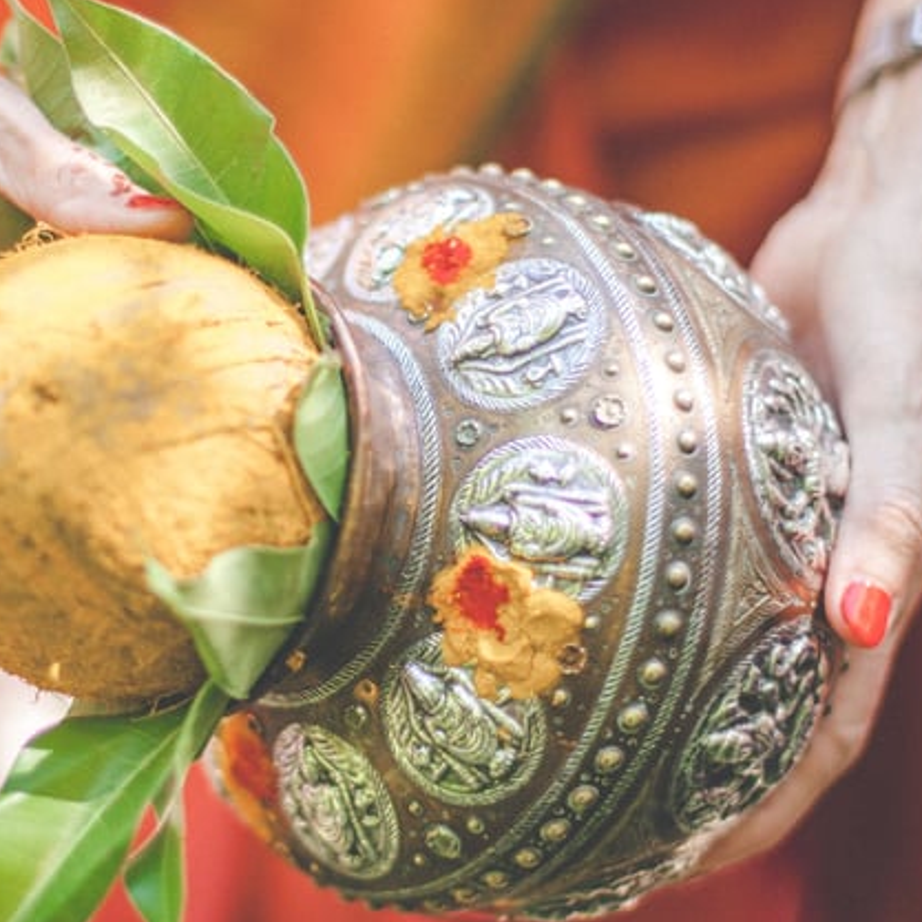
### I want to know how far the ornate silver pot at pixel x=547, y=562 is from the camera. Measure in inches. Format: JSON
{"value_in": 25.2}

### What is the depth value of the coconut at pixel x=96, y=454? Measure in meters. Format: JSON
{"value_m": 0.597}

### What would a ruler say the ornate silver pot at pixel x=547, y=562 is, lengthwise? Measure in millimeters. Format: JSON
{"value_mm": 165}

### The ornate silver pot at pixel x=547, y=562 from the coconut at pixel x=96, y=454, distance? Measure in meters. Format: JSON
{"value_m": 0.109}

